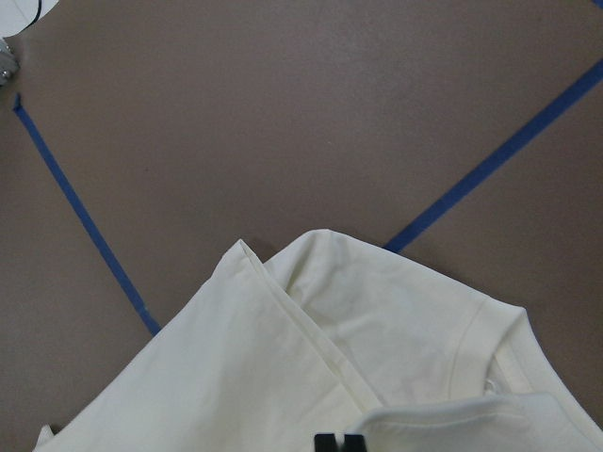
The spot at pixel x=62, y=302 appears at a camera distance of 383mm.
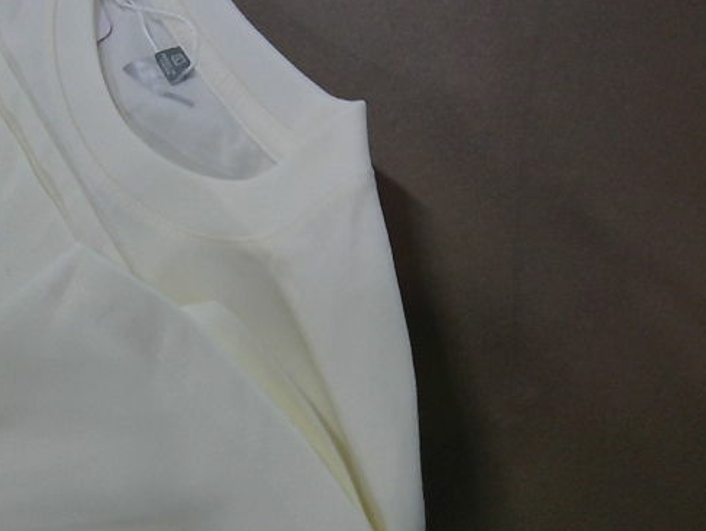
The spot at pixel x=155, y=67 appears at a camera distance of 266mm.
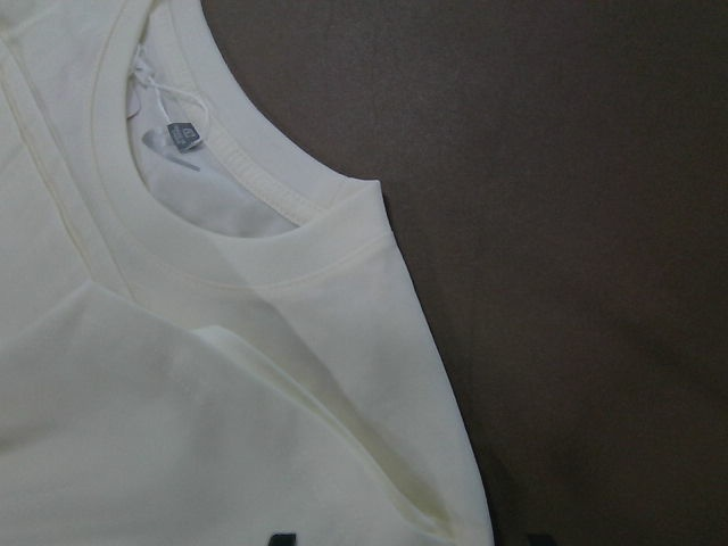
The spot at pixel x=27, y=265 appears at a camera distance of 255mm.
